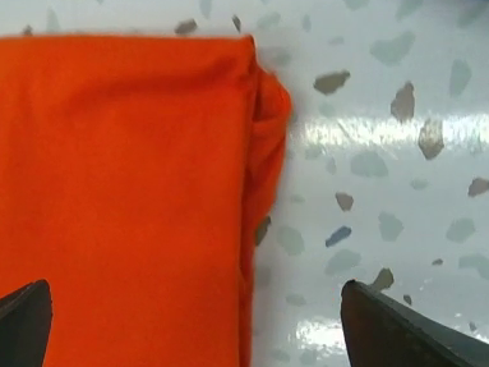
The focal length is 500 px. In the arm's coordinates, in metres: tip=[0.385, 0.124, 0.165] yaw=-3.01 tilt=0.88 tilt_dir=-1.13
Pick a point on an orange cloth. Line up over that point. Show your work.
Orange cloth: pixel (105, 168)
Where the gripper would land: (289, 252)
Gap right in the picture: about -0.106 m
Gap up in the picture: about 0.049 m
Picture right, in the arm's axes = (cos(yaw), sin(yaw)) = (cos(-3.01), sin(-3.01)) = (-0.991, -0.131)
Picture up, in the arm's axes = (-sin(yaw), cos(yaw)) = (0.131, -0.991)
Move = gap right * picture right + gap up * picture up = -0.106 * (-0.991, -0.131) + 0.049 * (0.131, -0.991) = (0.111, -0.035) m
Goal = tip + move = (0.385, 0.124) + (0.111, -0.035) = (0.496, 0.089) m
Length of the move = sqrt(0.111^2 + (-0.035)^2) = 0.116 m
Lined up before moving (within 0.02 m)? 0.116 >= 0.02, so no
